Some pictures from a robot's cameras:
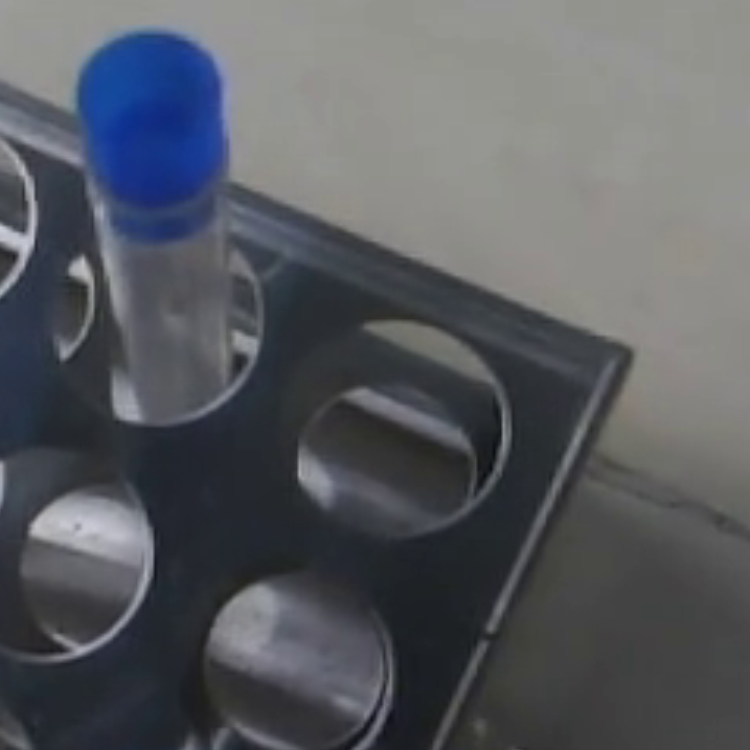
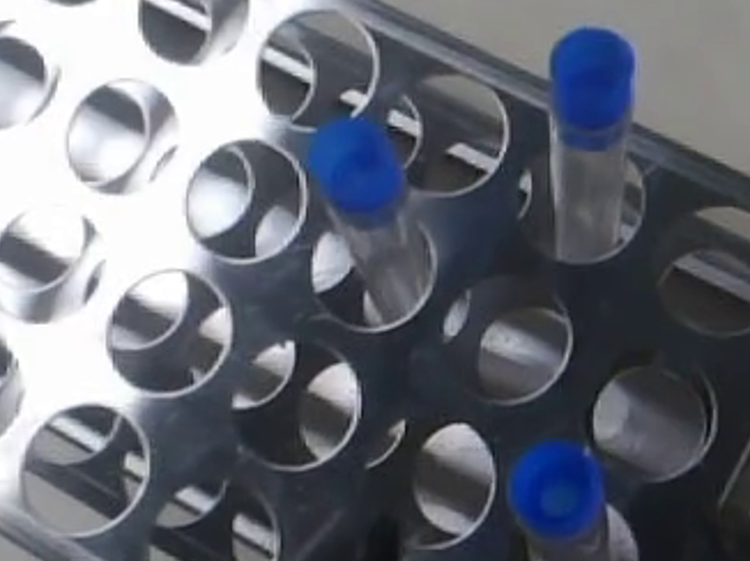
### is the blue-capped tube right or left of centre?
Right

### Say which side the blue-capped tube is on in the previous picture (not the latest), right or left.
Left

